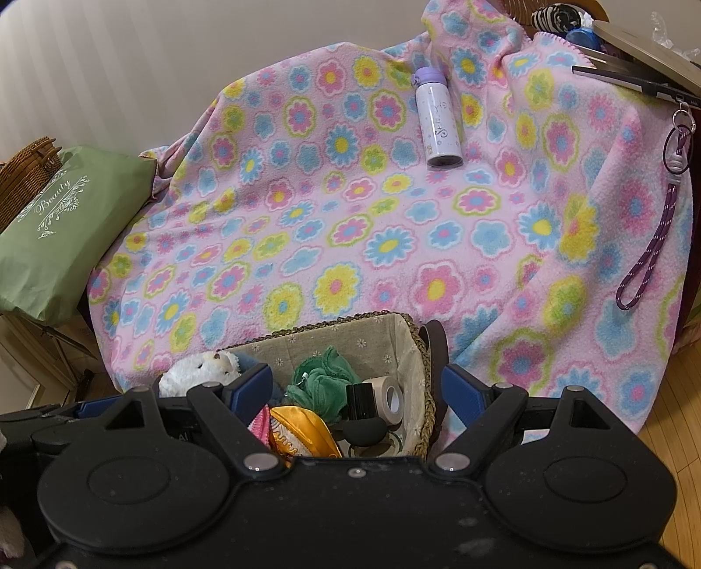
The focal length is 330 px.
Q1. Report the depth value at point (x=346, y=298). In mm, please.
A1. Roughly 355 millimeters from the viewpoint.

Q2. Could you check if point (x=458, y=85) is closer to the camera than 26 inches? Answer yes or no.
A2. yes

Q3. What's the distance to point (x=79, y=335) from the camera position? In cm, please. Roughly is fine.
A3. Somewhere near 61 centimeters.

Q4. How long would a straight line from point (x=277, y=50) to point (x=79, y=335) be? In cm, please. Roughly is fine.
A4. My estimate is 83 centimeters.

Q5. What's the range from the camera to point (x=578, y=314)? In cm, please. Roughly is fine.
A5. Close to 25 centimeters.

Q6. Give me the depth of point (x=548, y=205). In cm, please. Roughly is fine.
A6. 33 centimeters or so.

